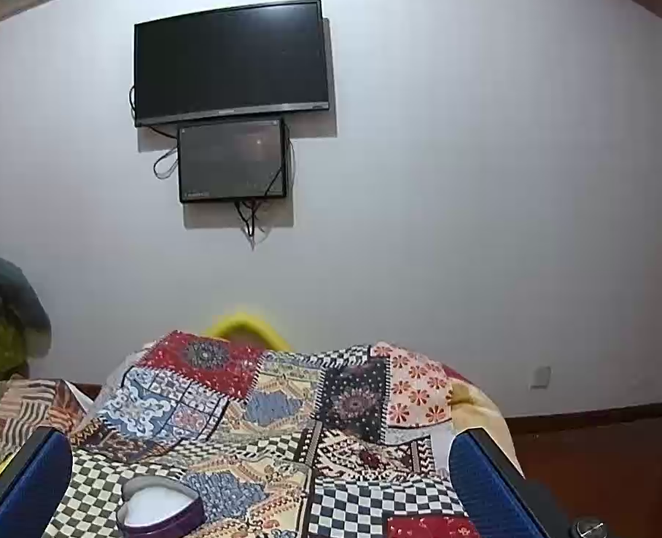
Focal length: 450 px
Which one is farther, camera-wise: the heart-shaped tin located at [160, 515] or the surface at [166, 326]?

surface at [166, 326]

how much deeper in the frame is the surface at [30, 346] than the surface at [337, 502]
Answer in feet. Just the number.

4.1

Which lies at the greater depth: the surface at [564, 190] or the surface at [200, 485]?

surface at [564, 190]

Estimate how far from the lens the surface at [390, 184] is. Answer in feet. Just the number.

5.3

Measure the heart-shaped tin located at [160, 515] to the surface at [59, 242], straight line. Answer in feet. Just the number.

5.3

